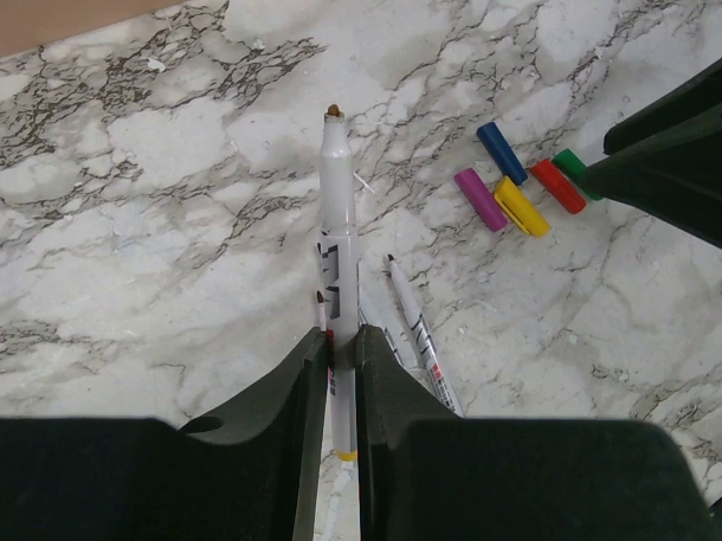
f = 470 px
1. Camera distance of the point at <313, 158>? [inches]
Estimated at 10.3 in.
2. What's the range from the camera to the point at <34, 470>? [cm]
The camera is 3.2 cm from the point at <34, 470>.
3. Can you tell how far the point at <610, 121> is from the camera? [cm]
Approximately 30.9 cm.
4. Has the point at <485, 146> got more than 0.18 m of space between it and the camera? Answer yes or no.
yes
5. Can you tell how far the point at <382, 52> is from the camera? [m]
It's roughly 0.275 m from the lens.
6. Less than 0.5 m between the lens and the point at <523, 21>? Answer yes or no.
yes
